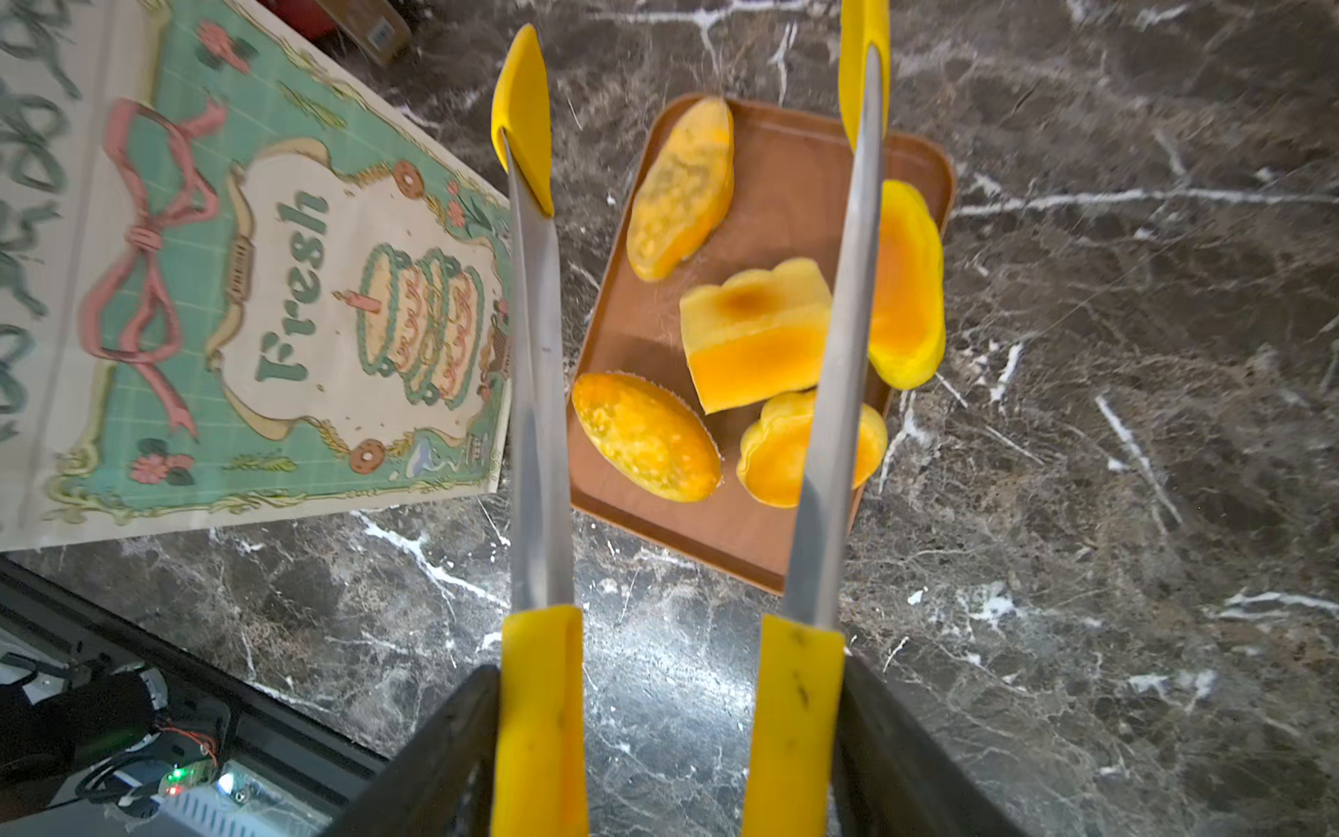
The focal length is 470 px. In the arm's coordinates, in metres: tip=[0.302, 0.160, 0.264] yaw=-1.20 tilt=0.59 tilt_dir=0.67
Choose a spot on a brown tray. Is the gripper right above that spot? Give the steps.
Brown tray: pixel (792, 152)
Going straight down, the gripper lands at: (736, 527)
Offset right in the image ≈ 0.043 m
Offset up in the image ≈ 0.257 m
Image right, in the arm's axes = (cos(yaw), sin(yaw)) = (cos(-1.20), sin(-1.20)) = (0.362, -0.932)
Image up, in the arm's axes = (-sin(yaw), cos(yaw)) = (0.932, 0.362)
Move = offset right × image right + offset up × image up = 0.043 × (0.362, -0.932) + 0.257 × (0.932, 0.362) = (0.255, 0.053) m
New position = tip + move = (0.302, 0.160) + (0.255, 0.053) = (0.557, 0.213) m
Distance to move = √(0.255² + 0.053²) = 0.260 m
Lined up (within 0.02 m)? 0.260 ≥ 0.02, so no
